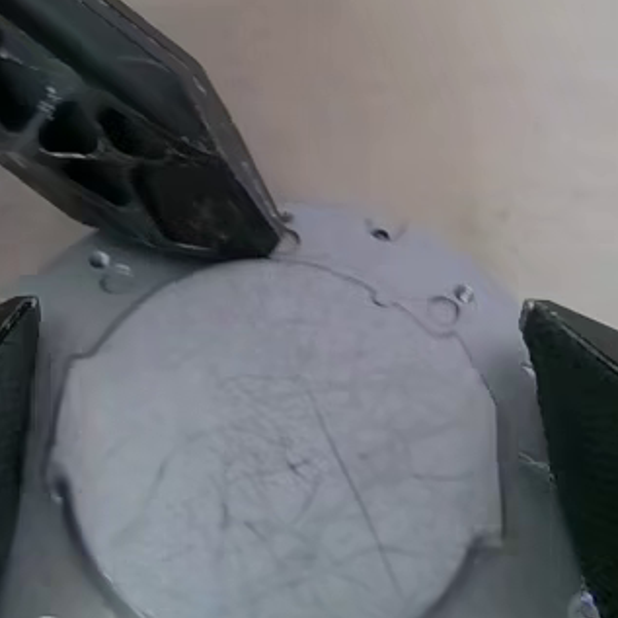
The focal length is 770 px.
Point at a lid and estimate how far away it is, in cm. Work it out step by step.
Pixel: (281, 461)
Opposite edges: (123, 600), (429, 334)
Span in the image = √((429 - 123)² + (600 - 334)²) = 405 px
True span ≈ 4.9 cm
Distance = focal length × true span / span in the image = 770 × 4.9 / 405 = 9.3 cm
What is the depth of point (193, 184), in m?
0.107
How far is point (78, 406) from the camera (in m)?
0.094
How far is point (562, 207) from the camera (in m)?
0.160
